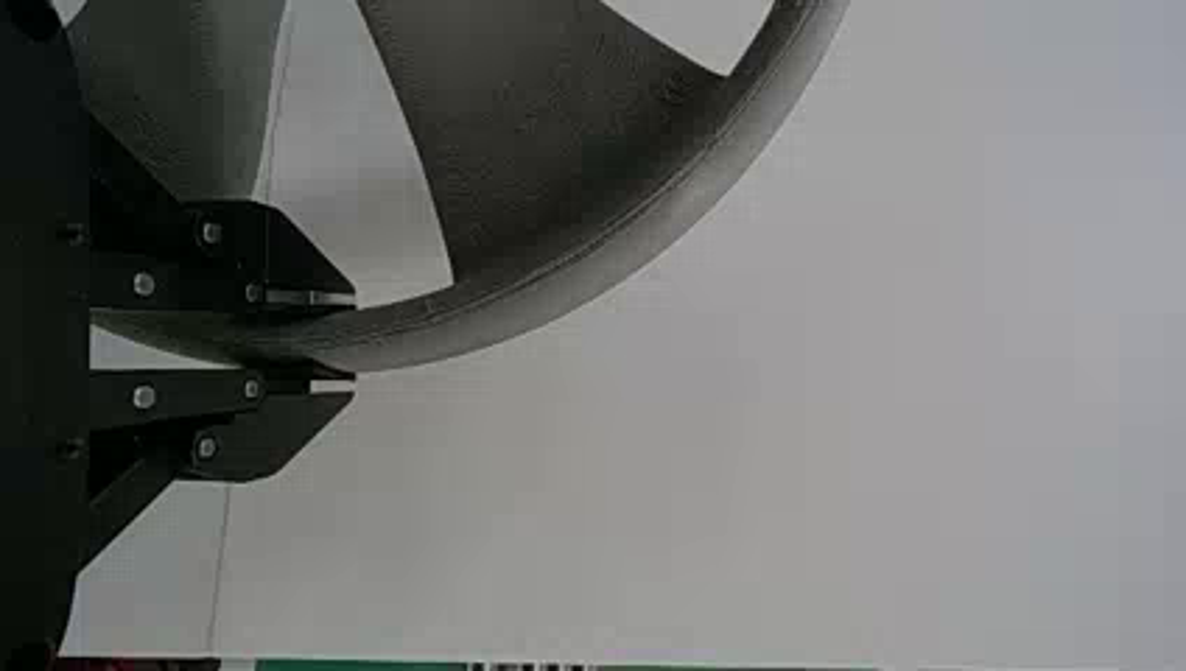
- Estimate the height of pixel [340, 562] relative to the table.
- 0.0 cm
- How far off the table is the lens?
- 37.3 cm
